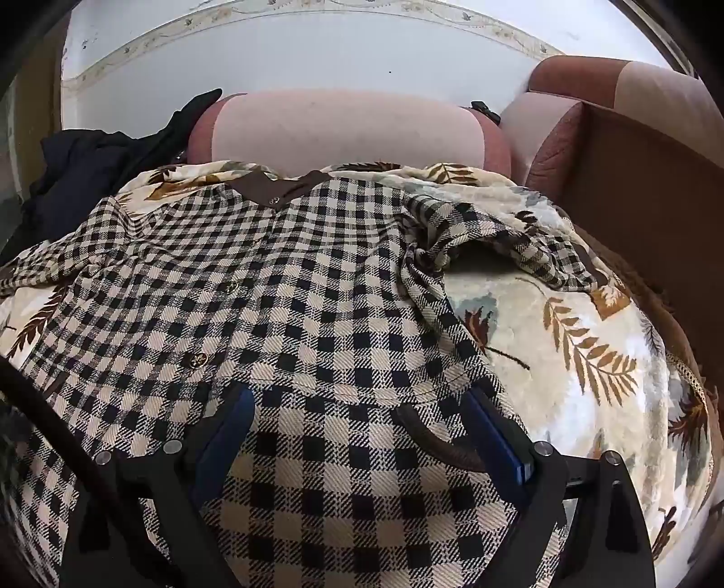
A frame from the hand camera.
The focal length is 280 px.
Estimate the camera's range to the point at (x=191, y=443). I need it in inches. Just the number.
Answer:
2.7
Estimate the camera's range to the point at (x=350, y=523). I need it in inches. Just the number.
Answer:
4.3
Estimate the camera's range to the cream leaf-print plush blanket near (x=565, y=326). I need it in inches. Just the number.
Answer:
9.2
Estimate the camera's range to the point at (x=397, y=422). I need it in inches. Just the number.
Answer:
6.2
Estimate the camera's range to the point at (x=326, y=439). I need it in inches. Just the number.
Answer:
5.5
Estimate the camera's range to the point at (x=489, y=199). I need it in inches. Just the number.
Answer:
18.4
